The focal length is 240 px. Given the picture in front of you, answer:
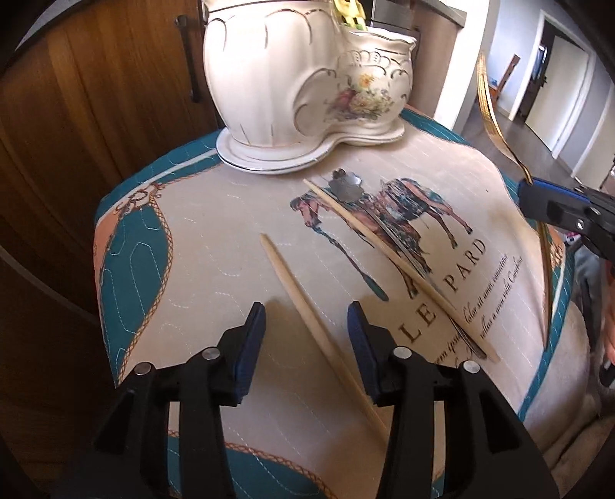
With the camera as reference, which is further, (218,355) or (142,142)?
(142,142)

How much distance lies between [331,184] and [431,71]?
1.03 m

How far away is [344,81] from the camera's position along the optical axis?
0.418 feet

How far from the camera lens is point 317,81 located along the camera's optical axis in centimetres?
11.2

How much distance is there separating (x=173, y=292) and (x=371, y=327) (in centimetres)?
11.5

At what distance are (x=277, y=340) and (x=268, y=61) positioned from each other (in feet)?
0.49

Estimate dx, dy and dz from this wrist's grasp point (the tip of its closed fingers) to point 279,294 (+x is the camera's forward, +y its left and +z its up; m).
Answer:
(0.002, 0.014, 0.010)

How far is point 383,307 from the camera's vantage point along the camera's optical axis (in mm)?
130

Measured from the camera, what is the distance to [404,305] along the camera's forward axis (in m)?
0.13

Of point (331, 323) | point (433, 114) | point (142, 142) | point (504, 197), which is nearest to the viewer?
point (331, 323)

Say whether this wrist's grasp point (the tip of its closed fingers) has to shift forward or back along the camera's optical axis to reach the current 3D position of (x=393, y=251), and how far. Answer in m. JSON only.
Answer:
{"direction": "forward", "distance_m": 0.019}

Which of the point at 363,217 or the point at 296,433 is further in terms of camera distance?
the point at 363,217

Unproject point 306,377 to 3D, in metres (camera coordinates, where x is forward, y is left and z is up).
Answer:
(0.109, -0.001, -0.064)

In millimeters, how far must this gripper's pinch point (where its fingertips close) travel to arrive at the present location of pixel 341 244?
51

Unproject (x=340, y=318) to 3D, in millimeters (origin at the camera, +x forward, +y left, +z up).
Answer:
(126, -20, -37)

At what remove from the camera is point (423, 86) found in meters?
0.75

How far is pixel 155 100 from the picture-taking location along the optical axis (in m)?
0.24

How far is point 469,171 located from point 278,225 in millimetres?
217

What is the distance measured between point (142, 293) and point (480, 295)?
0.756 ft

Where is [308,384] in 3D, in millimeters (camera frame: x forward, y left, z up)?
(107, -2, -68)

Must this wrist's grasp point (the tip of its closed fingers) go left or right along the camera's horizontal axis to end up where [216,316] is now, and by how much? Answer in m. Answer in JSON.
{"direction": "left", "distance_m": 0.050}

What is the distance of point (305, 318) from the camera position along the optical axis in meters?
0.13

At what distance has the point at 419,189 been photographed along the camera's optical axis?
18.4 cm

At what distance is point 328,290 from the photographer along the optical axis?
0.14 meters

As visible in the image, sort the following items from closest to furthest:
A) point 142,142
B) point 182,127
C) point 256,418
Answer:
point 256,418 → point 142,142 → point 182,127

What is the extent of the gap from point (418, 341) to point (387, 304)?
3.0cm

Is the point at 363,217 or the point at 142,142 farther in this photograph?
the point at 142,142
